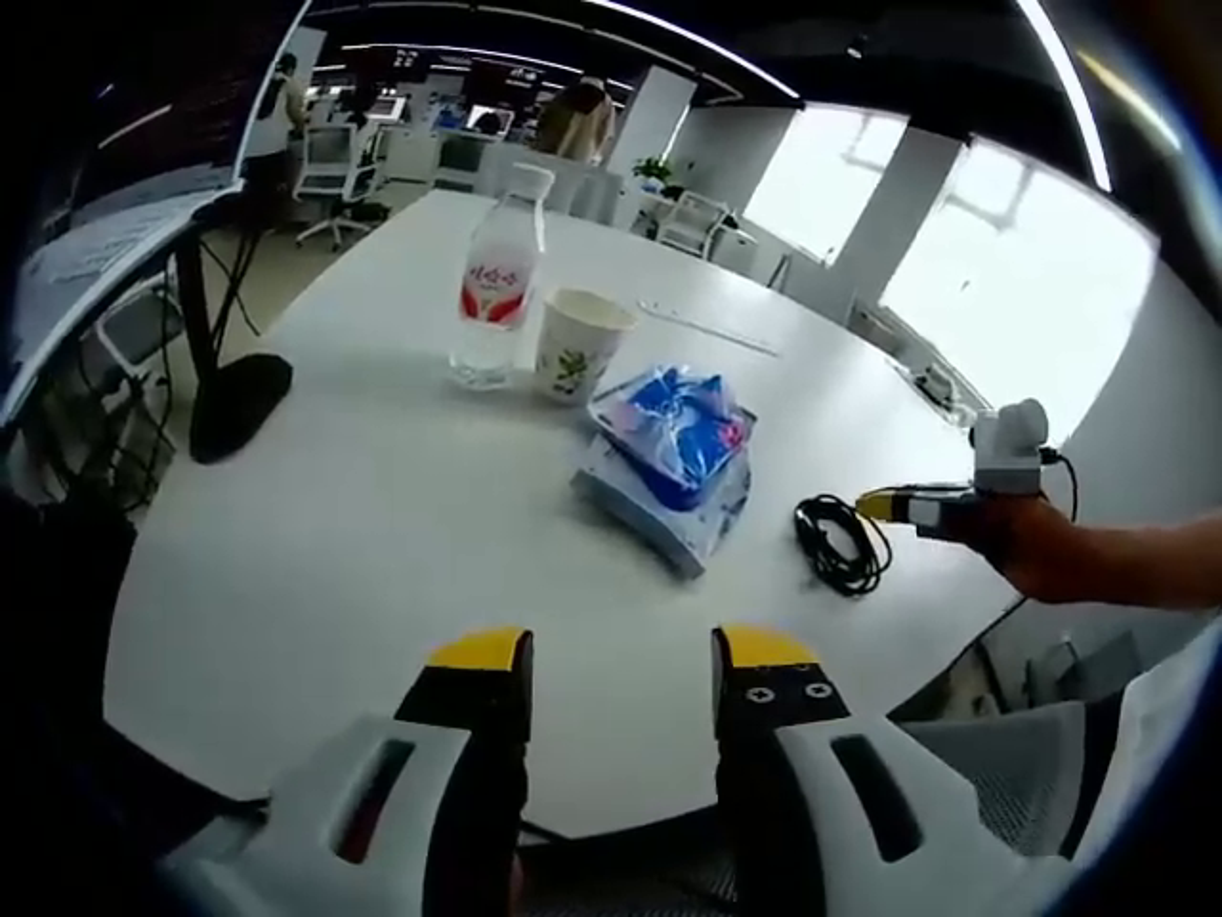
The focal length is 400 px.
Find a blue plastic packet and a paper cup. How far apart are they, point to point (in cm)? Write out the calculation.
Blue plastic packet: at (690, 428), depth ≈ 34.5 cm
Paper cup: at (583, 333), depth ≈ 28.2 cm
Offset across the image ≈ 10.8 cm
Depth offset = 34.5 - 28.2 = 6.3 cm
Distance = √(offset across the image² + depth offset²) = √(10.8² + 6.3²) = 12.5 cm
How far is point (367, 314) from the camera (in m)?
0.322
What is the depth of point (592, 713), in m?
0.167
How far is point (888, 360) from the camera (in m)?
1.390
